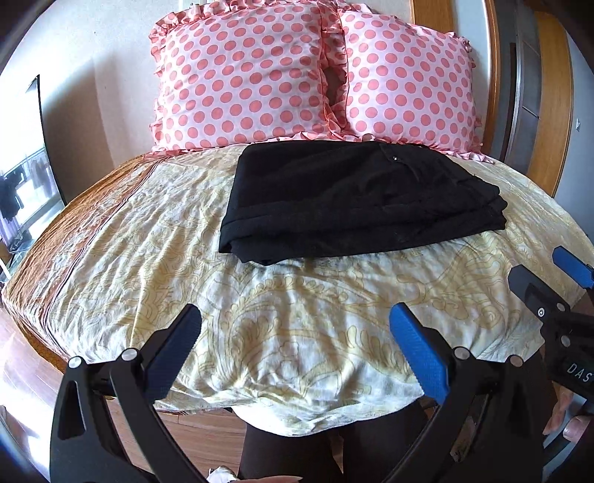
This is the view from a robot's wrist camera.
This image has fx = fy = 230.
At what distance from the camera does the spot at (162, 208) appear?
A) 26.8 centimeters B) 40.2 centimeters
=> A)
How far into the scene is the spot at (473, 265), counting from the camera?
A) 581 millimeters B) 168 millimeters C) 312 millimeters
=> B)
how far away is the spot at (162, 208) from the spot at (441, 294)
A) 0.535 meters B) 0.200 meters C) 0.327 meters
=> C)
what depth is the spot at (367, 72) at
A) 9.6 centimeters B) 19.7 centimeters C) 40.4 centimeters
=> C)
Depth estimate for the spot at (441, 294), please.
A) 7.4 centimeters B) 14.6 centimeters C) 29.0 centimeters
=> B)
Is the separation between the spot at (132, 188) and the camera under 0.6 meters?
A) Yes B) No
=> A)
